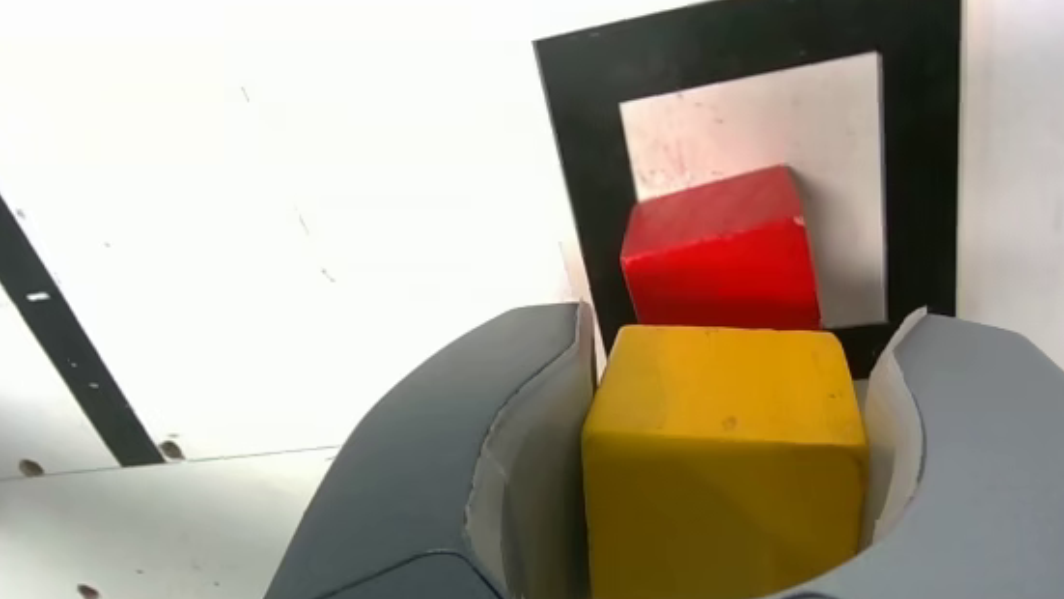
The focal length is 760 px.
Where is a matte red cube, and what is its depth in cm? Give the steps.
Position in the image: (713, 254)
Edge pixels: (626, 279), (808, 245)
Span in pixels = sqrt((808 - 626)^2 + (279 - 245)^2) = 185 px
Actual span: about 4.0 cm
Distance = focal length * actual span / span in pixels = 760 * 4.0 / 185 = 16.4 cm
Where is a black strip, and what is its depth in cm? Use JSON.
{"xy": [4, 246], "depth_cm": 23.4}
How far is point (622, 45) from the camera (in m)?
0.180
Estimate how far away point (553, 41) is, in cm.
18.2
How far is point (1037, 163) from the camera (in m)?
0.180
